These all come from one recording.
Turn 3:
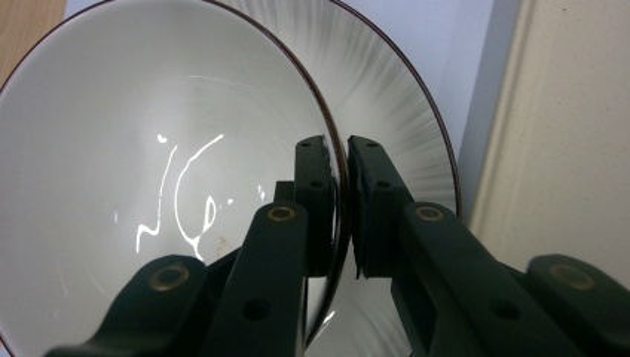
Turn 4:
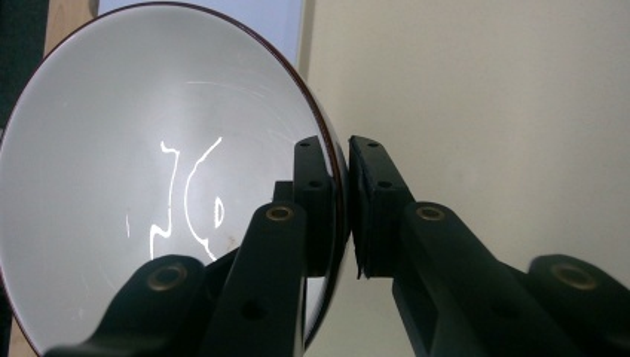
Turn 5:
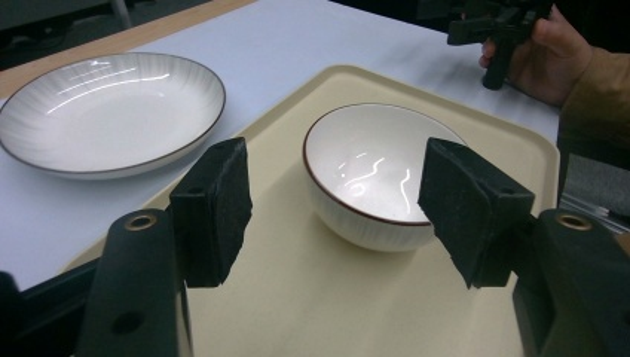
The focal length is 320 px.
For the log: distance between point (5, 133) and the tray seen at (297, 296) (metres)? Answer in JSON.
{"estimate_m": 0.26}

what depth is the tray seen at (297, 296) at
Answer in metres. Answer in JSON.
{"estimate_m": 0.21}

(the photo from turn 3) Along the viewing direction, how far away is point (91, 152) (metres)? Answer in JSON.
{"estimate_m": 0.16}

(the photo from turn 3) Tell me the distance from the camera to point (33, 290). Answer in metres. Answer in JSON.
{"estimate_m": 0.14}

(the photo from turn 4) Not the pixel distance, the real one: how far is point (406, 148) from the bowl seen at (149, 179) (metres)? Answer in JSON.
{"estimate_m": 0.18}

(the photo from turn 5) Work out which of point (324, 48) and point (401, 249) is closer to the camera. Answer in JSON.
{"estimate": "point (401, 249)"}

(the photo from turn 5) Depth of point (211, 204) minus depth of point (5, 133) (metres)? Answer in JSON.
{"estimate_m": -0.18}

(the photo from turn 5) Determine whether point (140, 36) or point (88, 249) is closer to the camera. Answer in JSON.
{"estimate": "point (88, 249)"}

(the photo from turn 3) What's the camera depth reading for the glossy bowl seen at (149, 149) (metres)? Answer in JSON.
{"estimate_m": 0.16}

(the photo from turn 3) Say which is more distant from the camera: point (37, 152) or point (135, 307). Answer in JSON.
{"estimate": "point (37, 152)"}

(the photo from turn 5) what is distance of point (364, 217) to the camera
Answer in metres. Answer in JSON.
{"estimate_m": 0.17}

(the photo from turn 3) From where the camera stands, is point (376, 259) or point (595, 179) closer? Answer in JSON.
{"estimate": "point (376, 259)"}

